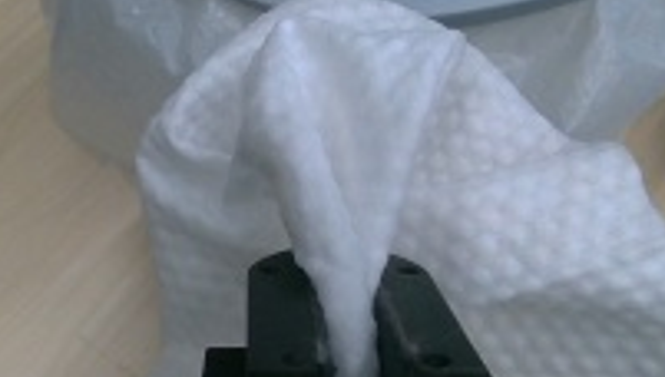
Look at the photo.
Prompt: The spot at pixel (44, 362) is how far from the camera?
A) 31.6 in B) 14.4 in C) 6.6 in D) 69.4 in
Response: B

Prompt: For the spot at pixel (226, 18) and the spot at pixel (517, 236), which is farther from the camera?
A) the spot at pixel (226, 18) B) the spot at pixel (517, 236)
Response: A

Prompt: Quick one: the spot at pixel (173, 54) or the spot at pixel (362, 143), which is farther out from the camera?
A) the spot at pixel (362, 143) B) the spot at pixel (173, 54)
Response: B

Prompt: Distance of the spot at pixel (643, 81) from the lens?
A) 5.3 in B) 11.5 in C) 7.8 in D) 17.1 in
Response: C

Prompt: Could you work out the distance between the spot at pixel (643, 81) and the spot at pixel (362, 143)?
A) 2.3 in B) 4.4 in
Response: B

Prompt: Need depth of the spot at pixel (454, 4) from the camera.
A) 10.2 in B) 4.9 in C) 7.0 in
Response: C

